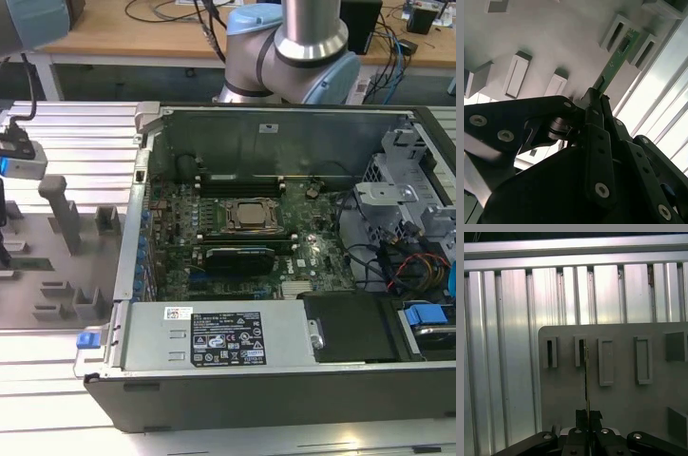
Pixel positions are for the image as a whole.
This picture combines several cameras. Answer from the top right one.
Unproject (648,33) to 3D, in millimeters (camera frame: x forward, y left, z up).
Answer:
(176, -71, 76)

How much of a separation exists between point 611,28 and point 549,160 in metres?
0.149

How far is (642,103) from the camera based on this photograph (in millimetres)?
244

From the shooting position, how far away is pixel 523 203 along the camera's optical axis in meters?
0.059

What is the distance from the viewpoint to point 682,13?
15.1 cm

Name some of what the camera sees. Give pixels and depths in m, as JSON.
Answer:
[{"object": "tray", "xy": [552, 37], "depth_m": 0.203}]

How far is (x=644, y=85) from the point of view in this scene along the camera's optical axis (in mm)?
231

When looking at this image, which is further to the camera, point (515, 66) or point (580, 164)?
point (515, 66)

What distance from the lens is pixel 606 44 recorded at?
0.620 feet

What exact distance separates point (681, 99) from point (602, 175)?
213 millimetres

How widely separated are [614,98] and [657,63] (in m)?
0.066

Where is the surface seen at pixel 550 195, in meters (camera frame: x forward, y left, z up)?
(0.064, 0.009, -0.029)

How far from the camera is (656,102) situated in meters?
0.242

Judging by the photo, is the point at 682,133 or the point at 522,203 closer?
the point at 522,203

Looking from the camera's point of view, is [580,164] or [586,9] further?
[586,9]

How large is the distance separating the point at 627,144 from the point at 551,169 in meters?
0.046

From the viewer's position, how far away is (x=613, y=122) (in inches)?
4.95

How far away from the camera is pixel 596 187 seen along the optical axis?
0.065m
